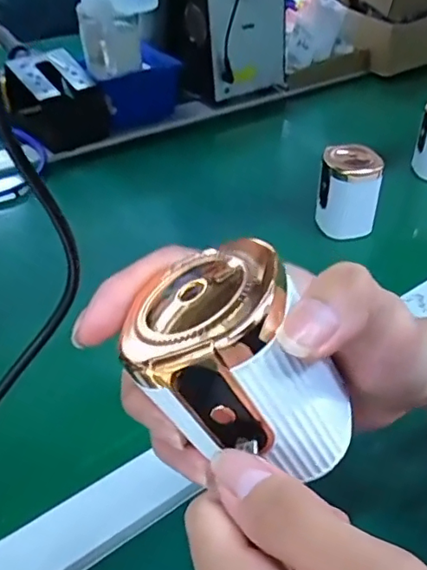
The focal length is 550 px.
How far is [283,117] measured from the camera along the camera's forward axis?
33.72 inches

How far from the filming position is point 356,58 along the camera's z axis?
0.886 metres

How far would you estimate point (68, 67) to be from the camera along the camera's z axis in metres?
0.687

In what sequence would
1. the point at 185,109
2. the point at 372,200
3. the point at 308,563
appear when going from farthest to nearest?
the point at 185,109, the point at 372,200, the point at 308,563

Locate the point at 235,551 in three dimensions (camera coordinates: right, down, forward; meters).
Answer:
(0.006, 0.073, 0.141)

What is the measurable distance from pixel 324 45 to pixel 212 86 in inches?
8.02

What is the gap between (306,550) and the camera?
13.3cm

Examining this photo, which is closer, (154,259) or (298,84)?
(154,259)

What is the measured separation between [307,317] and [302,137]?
757mm

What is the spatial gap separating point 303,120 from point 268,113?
2.35 inches

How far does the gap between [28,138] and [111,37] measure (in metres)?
0.145

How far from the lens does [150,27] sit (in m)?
0.766

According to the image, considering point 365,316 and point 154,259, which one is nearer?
point 365,316

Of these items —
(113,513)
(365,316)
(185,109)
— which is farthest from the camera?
(185,109)

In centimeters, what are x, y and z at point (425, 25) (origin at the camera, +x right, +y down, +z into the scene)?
(33.7, -39.3, 89.6)

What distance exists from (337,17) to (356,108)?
0.122m

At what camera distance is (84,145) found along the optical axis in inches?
26.92

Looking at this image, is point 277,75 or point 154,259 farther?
point 277,75

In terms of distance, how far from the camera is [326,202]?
54.9 cm

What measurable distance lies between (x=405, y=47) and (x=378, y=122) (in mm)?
132

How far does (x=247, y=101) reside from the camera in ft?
2.635

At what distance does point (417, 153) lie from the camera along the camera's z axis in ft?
2.150

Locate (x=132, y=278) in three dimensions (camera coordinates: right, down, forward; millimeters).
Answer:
(-26, 0, 197)
